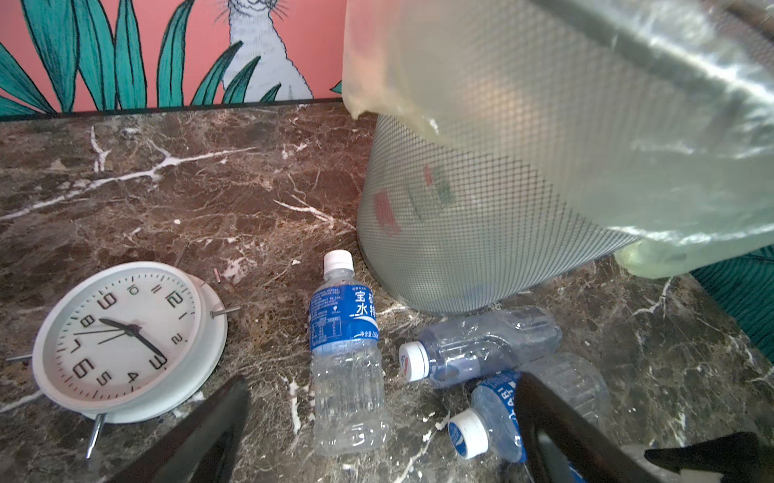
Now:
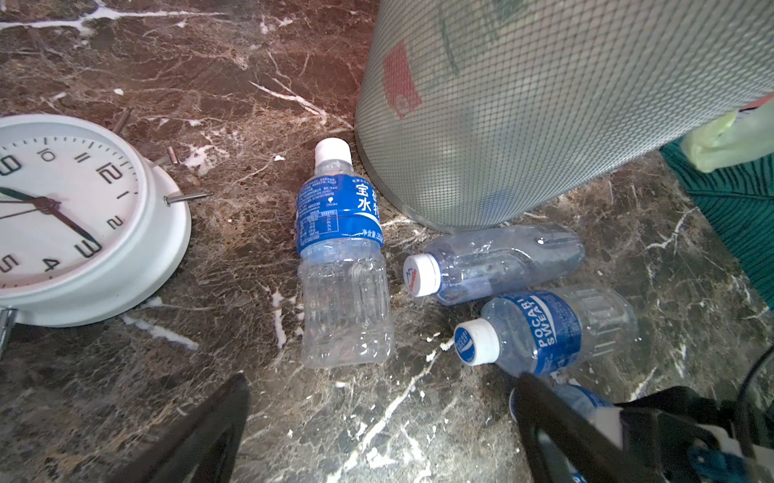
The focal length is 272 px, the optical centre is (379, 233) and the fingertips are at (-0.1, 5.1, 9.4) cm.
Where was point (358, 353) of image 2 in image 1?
[356, 442]
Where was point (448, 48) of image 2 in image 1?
[414, 204]
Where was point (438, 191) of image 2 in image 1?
[425, 286]
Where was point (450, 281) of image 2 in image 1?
[439, 365]
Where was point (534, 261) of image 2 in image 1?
[512, 346]
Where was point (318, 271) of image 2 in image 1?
[326, 369]
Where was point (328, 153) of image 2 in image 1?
[334, 263]
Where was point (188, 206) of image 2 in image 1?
[226, 315]
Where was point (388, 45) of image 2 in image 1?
[375, 187]
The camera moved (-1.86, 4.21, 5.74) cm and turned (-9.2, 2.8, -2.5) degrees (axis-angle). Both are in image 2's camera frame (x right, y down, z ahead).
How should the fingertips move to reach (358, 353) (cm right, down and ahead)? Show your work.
In image 1: (356, 442)
Lens distortion: small, but non-square pixels can throw off triangulation
Depth ≈ 16.0 cm
Right of the camera ≈ -1.2 cm
Down from the camera ≈ 6.6 cm
Offset = (right, down, depth) - fingertips = (-1.2, 6.6, 16.0) - (-0.1, 5.1, 9.4) = (-1.1, 1.5, 6.6) cm
If I closed now, would that point be between the fingertips? no
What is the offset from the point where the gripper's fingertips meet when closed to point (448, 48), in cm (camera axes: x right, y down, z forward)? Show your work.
In image 1: (414, 204)
Lens distortion: small
With the camera's turn undone = (414, 204) rotated by (9.2, -2.8, 2.5) degrees = (404, 160)
Parallax in y = 160 - 48 = 112 px
Pixels from centre = 160 - 233 = -73 px
Depth = (focal length · move down - pixels from centre · move ahead) / parallax = (272 · 4.21 - (-73) · 5.74) / 112 = (1145.12 - (-419.02)) / 112 = 1564.14 / 112 = 14.0 cm
Right of the camera ≈ 3.6 cm
Down from the camera ≈ -8.9 cm
Offset = (right, down, depth) - fingertips = (3.6, -8.9, 14.0) - (-0.1, 5.1, 9.4) = (3.7, -14.0, 4.6) cm
If I closed now, would that point be between the fingertips? no
